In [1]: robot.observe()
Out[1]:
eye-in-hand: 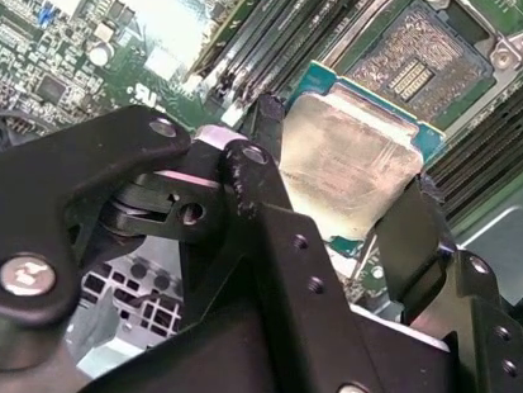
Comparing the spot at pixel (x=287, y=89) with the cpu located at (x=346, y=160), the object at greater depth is the spot at pixel (x=287, y=89).
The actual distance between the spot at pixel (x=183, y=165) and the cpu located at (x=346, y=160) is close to 5.3 cm.
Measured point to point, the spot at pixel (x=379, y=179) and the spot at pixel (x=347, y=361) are 8.7 cm apart.
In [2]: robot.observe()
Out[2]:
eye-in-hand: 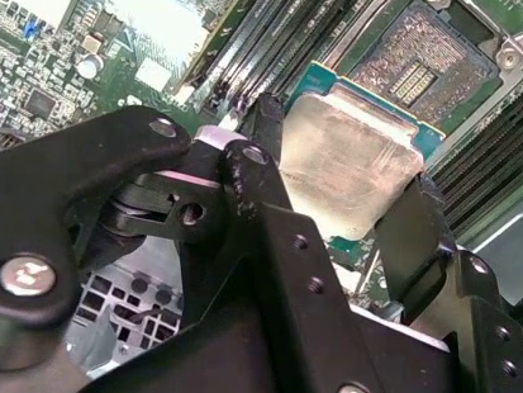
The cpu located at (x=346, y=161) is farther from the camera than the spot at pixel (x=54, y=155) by 5.9 cm.
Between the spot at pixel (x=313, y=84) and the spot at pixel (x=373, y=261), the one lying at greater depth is the spot at pixel (x=373, y=261).
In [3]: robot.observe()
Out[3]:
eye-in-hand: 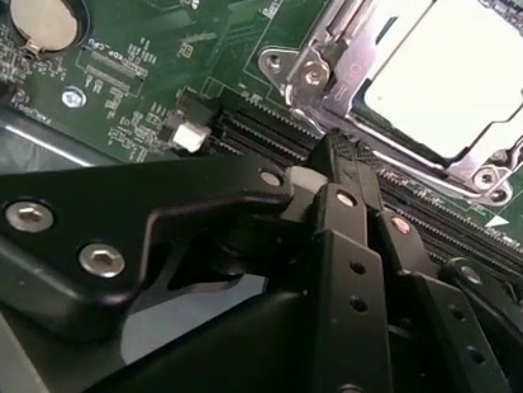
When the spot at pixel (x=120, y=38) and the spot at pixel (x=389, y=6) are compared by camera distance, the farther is the spot at pixel (x=120, y=38).
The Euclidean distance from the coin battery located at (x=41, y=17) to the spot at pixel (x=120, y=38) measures 2.3 cm.
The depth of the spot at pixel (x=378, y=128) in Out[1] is 13.7 cm.
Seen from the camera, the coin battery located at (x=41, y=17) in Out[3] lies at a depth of 15.5 cm.
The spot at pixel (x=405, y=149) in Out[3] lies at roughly 16.3 cm from the camera.
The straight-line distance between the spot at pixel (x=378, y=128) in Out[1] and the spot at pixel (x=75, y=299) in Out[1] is 9.6 cm.
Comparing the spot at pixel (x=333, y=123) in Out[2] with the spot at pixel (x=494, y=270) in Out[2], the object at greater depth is the spot at pixel (x=494, y=270) in Out[2].
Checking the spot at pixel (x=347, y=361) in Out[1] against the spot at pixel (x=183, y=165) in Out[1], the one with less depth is the spot at pixel (x=347, y=361) in Out[1].
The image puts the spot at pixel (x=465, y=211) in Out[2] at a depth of 25.7 cm.
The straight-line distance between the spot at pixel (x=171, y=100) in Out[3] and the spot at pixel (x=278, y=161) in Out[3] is 4.1 cm.
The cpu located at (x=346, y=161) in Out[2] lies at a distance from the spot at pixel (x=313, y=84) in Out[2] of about 2.5 cm.
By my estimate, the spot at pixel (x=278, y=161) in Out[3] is 17.4 cm from the camera.
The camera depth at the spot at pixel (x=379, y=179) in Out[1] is 14.6 cm.
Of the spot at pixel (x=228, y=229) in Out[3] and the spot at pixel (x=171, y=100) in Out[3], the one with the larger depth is the spot at pixel (x=171, y=100) in Out[3].
